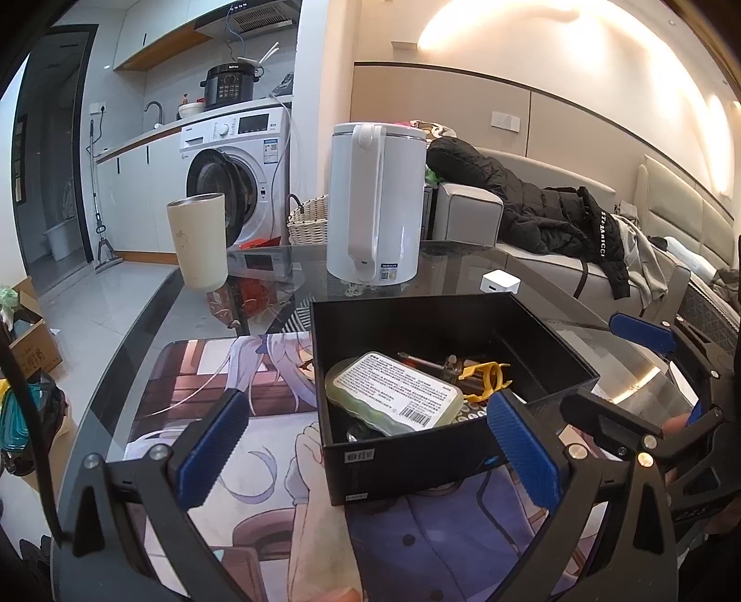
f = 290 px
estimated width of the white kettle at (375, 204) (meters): 0.135
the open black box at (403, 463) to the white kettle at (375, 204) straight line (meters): 0.255
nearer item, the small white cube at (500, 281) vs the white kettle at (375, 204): white kettle
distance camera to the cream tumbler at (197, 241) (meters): 0.310
